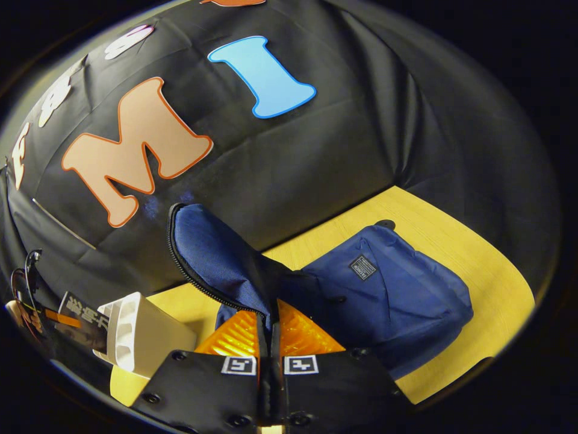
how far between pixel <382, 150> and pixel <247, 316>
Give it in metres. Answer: About 0.527 metres.
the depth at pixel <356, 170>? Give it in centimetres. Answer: About 47.1 centimetres.
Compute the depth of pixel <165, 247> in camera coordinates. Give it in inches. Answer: About 18.2 inches.
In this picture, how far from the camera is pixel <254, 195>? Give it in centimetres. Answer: About 44.6 centimetres.
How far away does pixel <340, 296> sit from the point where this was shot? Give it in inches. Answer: About 10.8 inches.
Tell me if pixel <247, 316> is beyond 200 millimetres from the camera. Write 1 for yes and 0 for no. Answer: 0
